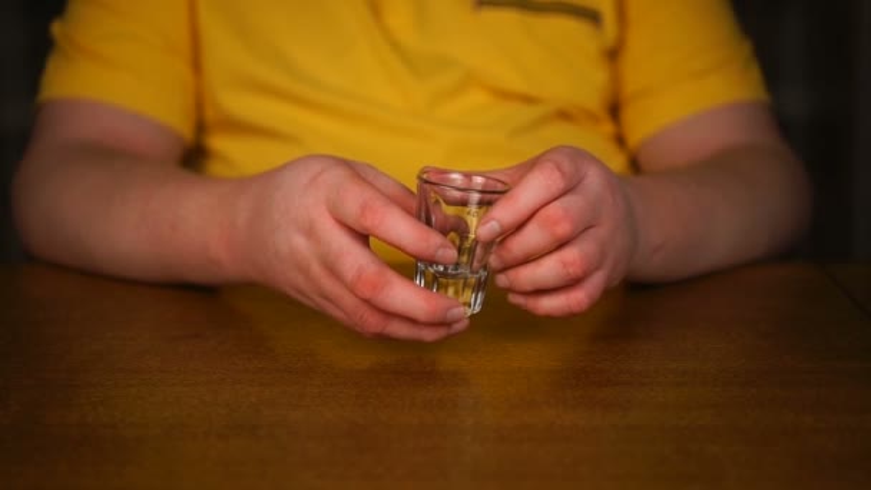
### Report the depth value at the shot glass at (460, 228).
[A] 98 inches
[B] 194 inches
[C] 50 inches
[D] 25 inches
[D] 25 inches

